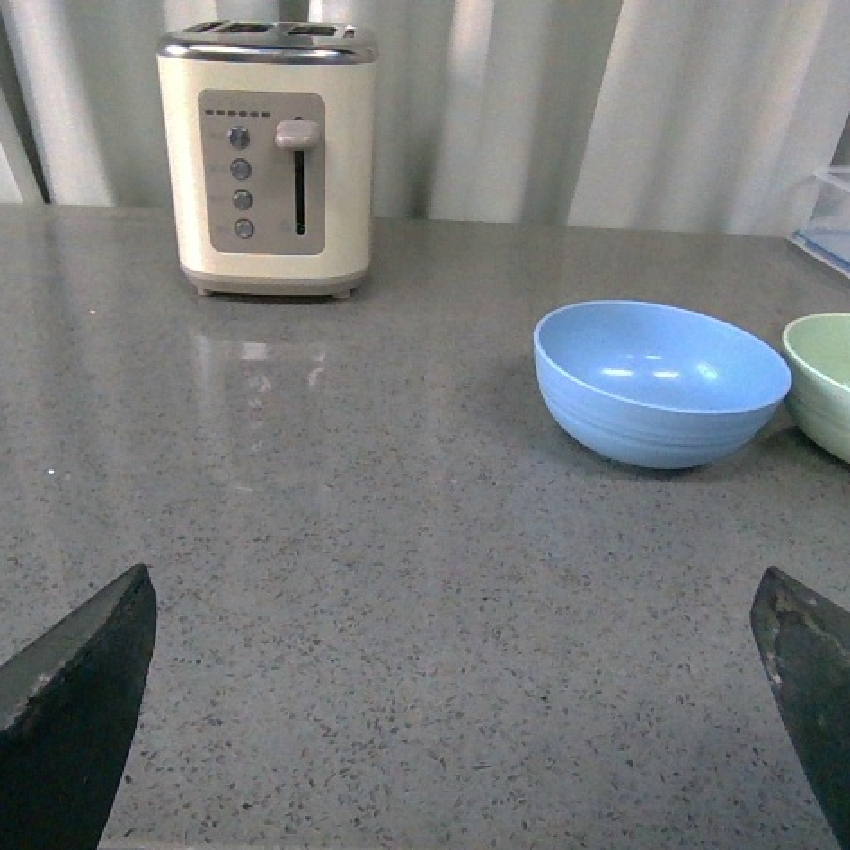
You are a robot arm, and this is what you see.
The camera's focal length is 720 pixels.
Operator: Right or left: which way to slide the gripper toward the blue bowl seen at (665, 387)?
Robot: Right
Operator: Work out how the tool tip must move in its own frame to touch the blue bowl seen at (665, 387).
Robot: Right: 16.5 cm; down: 11.9 cm; forward: 31.4 cm
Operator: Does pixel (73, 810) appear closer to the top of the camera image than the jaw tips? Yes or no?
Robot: No
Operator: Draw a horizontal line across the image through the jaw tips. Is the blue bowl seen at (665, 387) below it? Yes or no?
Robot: No
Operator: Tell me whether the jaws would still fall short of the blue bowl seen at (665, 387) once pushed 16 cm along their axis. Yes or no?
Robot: Yes
